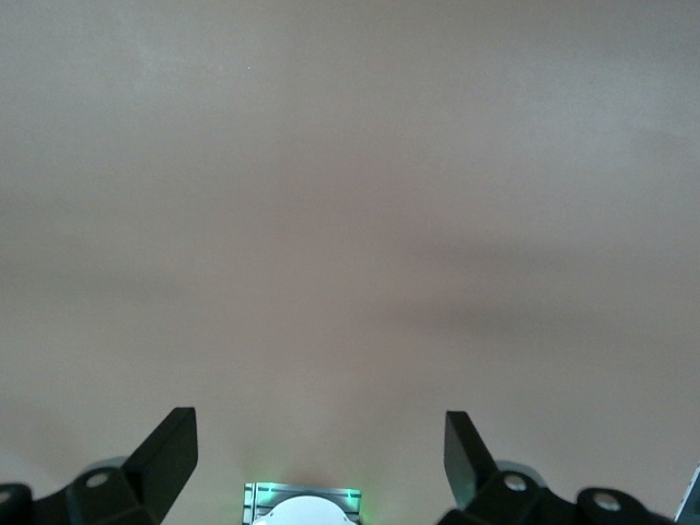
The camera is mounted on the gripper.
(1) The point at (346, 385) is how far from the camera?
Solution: I'd estimate 0.643 metres.
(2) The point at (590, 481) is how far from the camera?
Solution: I'd estimate 0.707 metres.
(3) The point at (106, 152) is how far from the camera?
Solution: I'd estimate 0.534 metres.
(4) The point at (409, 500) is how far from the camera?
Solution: I'd estimate 0.711 metres.
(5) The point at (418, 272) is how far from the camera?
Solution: I'd estimate 0.593 metres.
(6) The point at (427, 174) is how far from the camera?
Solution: I'd estimate 0.554 metres.
